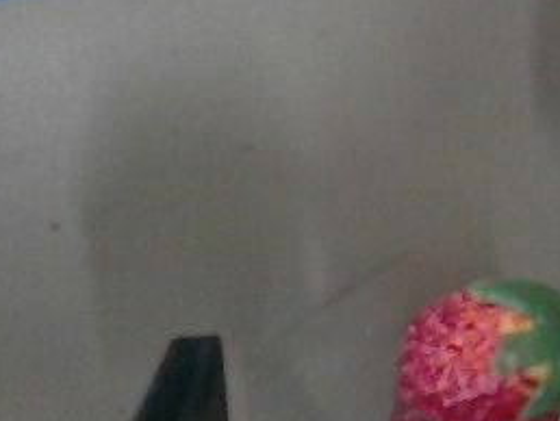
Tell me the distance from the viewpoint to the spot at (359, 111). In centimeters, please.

About 15.3 cm

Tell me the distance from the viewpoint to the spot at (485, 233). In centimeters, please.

About 16.1 cm

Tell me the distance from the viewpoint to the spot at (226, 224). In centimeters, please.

About 15.9 cm

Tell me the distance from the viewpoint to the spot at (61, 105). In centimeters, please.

About 15.1 cm

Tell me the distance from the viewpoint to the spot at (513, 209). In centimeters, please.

About 15.9 cm

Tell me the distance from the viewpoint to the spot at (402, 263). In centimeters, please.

About 16.2 cm

